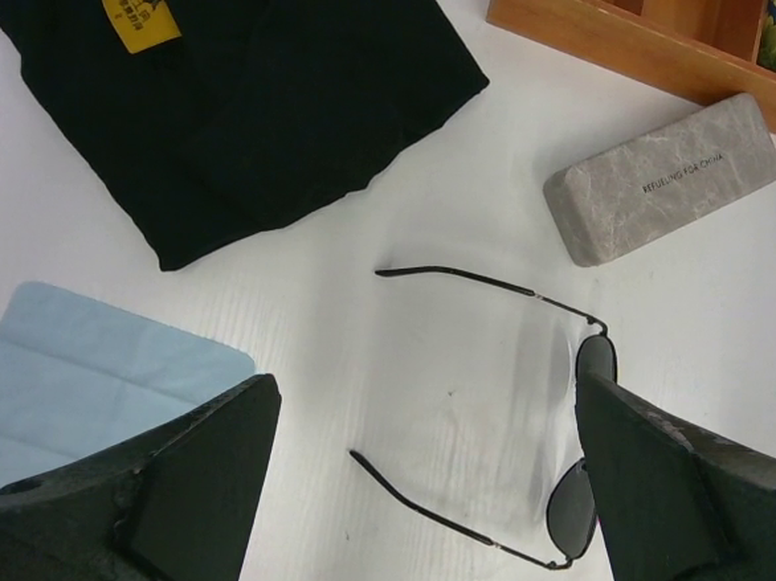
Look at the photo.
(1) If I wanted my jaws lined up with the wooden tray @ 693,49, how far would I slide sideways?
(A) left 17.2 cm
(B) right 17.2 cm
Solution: B
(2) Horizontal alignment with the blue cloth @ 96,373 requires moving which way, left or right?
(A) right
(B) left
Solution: B
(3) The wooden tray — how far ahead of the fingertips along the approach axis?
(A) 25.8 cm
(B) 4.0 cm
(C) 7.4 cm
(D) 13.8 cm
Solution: A
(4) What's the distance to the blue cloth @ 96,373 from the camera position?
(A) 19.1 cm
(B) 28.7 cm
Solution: B
